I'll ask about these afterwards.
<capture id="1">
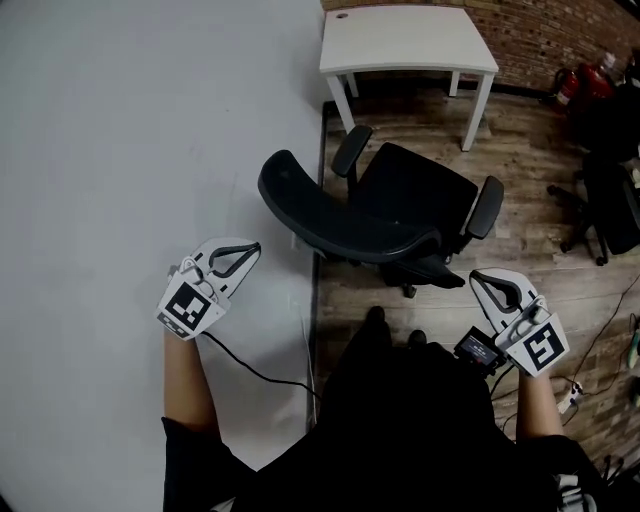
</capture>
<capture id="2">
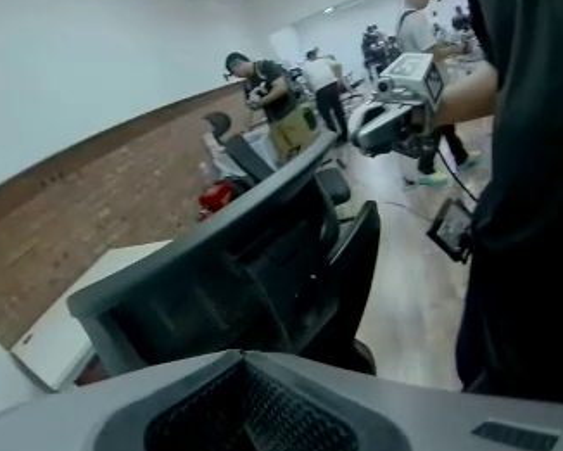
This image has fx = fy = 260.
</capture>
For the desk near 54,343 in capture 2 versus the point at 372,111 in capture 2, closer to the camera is the point at 372,111 in capture 2.
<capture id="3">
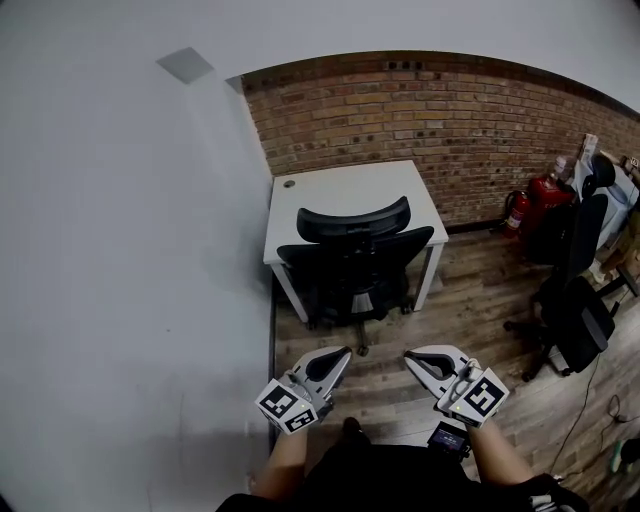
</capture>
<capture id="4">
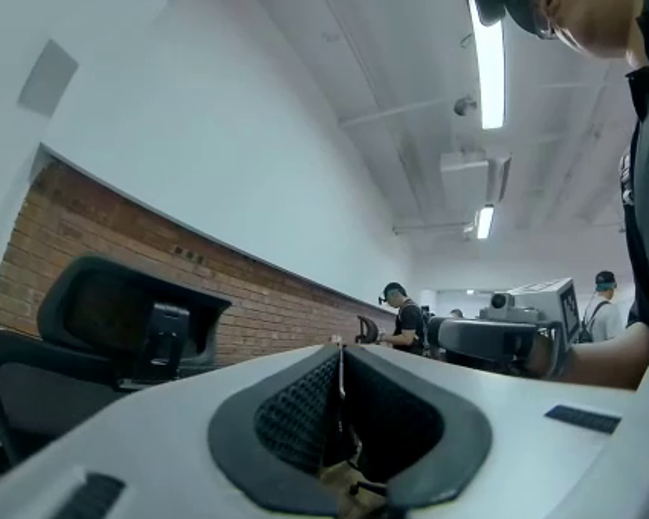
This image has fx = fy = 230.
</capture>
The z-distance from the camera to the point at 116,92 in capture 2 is 146.7cm.
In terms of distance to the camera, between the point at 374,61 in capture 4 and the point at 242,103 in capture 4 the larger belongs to the point at 374,61 in capture 4.
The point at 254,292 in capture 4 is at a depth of 147.0cm.
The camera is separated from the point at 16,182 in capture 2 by 89.6cm.
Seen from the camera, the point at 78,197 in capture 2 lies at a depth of 123.0cm.
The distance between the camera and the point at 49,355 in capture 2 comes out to 66.4cm.
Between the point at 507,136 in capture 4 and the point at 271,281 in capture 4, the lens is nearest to the point at 271,281 in capture 4.
